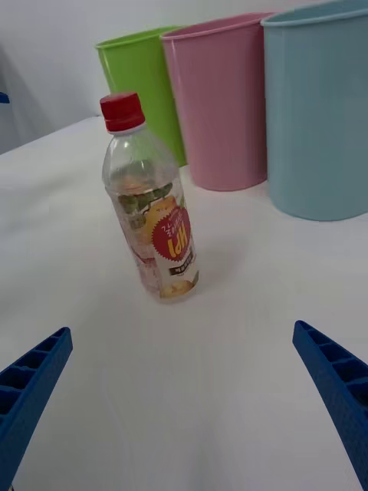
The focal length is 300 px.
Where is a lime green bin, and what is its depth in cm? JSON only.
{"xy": [142, 64], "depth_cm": 46.5}
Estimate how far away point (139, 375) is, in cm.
27.5
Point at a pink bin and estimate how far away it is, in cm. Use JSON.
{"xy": [218, 82], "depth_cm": 38.6}
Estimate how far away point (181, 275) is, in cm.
31.3
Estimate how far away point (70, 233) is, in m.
0.480
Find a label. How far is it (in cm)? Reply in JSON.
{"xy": [159, 232], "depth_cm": 27.5}
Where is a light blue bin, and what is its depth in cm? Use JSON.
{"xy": [317, 72], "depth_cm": 29.2}
